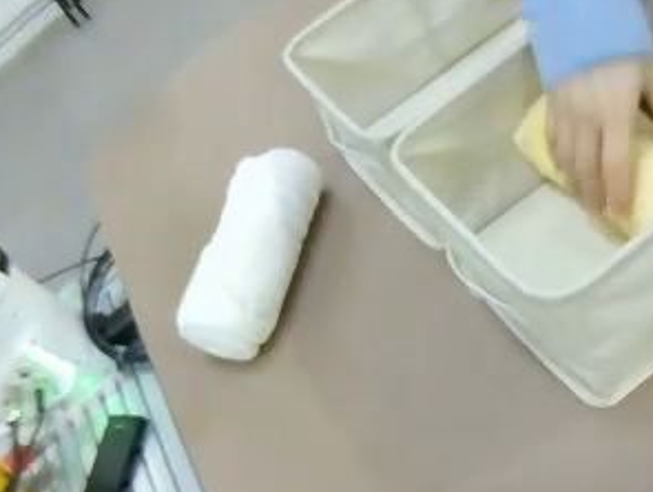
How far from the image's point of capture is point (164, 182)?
3.264 ft

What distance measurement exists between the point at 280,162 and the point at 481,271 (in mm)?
303

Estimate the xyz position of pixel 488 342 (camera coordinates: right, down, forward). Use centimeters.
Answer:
(12.8, 7.6, 62.7)

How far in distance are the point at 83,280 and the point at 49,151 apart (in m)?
2.230

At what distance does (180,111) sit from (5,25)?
143.22 inches

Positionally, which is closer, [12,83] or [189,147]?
[189,147]

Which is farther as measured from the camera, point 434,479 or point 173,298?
point 173,298

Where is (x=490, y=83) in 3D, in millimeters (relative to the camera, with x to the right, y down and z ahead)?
(125, -130, 615)

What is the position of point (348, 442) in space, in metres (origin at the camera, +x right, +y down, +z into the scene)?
(0.016, 0.158, 0.638)

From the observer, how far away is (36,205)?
3.017 m

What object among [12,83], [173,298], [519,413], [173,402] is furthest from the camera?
[12,83]

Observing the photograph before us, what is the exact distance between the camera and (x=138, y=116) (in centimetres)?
113.5

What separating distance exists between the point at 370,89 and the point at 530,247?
269mm

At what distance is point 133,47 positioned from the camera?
11.234 ft

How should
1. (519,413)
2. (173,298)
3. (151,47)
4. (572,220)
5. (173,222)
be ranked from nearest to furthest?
(519,413) → (572,220) → (173,298) → (173,222) → (151,47)

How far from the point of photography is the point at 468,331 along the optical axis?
2.109 feet

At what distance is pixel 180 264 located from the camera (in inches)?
34.69

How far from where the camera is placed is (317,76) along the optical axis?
80.2 cm

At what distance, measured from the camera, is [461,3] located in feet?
2.668

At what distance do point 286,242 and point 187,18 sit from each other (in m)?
2.807

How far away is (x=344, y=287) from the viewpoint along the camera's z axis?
0.740m

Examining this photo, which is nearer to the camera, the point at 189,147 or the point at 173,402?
the point at 173,402

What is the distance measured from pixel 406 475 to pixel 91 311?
2.160 ft
